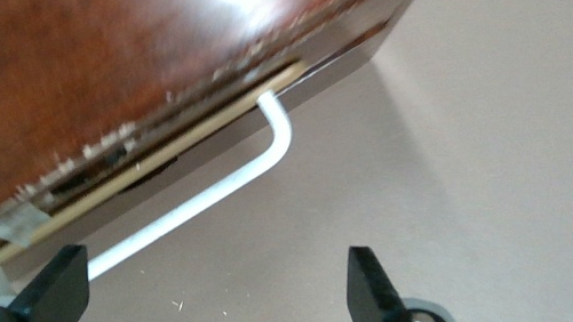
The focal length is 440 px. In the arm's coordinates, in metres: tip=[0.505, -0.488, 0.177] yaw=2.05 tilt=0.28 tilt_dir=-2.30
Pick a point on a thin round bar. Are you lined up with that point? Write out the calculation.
Thin round bar: at (219, 194)
Going straight down, the gripper lands at: (257, 220)
Offset right in the image ~ -0.005 m
Offset up in the image ~ 0.026 m
Image right, in the arm's axes = (cos(yaw), sin(yaw)) = (cos(2.05), sin(2.05)) = (-0.461, 0.887)
Image up, in the arm's axes = (-sin(yaw), cos(yaw)) = (-0.887, -0.461)
Move = offset right * image right + offset up * image up = -0.005 * (-0.461, 0.887) + 0.026 * (-0.887, -0.461) = (-0.021, -0.016) m
Target = tip + move = (0.505, -0.488) + (-0.021, -0.016) = (0.484, -0.504) m
Distance to move = sqrt((-0.021)**2 + (-0.016)**2) = 0.026 m
Lined up (within 0.02 m)? 0.026 >= 0.02, so no
